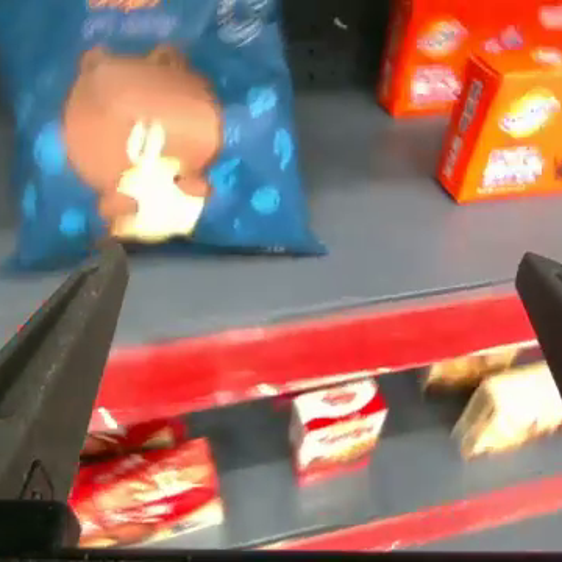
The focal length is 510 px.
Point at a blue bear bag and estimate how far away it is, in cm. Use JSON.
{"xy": [147, 80], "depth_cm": 29.3}
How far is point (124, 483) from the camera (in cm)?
53.5
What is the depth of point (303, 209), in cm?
32.8
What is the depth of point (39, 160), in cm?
28.9
